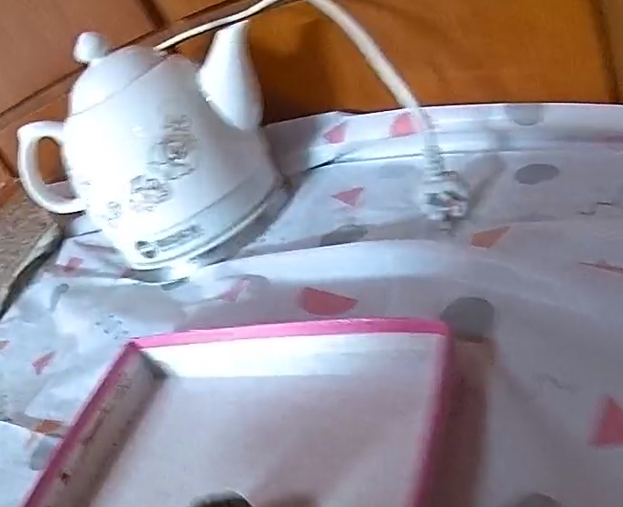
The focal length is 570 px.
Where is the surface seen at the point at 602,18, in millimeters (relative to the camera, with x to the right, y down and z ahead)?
(215, -189, 356)

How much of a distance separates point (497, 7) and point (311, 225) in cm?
22.6

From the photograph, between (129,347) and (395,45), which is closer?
(129,347)

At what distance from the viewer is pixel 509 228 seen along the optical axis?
31.8 cm

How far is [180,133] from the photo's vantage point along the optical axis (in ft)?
1.263

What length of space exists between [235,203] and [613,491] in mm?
322

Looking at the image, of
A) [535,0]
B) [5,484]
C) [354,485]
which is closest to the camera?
[354,485]

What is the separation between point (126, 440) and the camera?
11.38 inches

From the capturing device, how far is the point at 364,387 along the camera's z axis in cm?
26.1

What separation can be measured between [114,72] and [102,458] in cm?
27.5

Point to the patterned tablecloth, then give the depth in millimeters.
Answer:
(597, 258), 275 millimeters

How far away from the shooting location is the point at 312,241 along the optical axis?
0.393 metres

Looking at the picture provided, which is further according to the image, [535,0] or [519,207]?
[535,0]

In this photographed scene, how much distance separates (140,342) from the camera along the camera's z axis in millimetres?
317

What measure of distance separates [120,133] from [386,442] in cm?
27.9

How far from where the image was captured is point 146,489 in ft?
0.832

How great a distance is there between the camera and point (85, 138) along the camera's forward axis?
0.391m

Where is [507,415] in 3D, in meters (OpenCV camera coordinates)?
(0.084, 0.064, 0.222)
